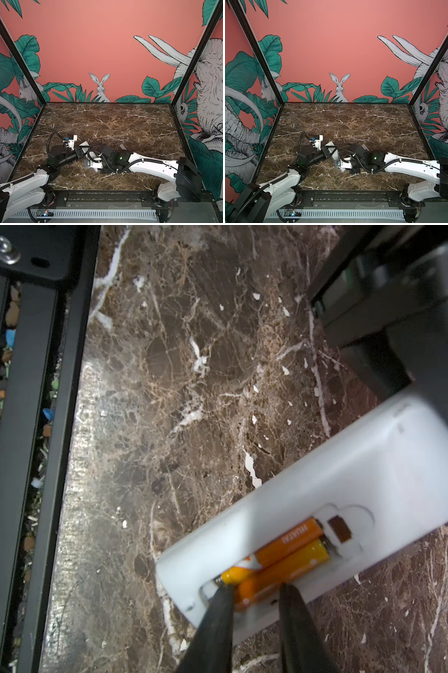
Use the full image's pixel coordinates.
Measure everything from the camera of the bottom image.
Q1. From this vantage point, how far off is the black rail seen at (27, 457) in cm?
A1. about 17.2cm

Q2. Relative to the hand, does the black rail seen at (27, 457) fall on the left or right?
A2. left

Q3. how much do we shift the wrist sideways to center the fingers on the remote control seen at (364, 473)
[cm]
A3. right by 3.8cm

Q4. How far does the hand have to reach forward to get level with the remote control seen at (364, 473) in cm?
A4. about 1.2cm

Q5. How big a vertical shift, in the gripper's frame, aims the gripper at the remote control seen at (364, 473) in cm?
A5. up by 4.4cm

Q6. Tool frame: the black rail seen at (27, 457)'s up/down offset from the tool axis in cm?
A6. up by 0.9cm

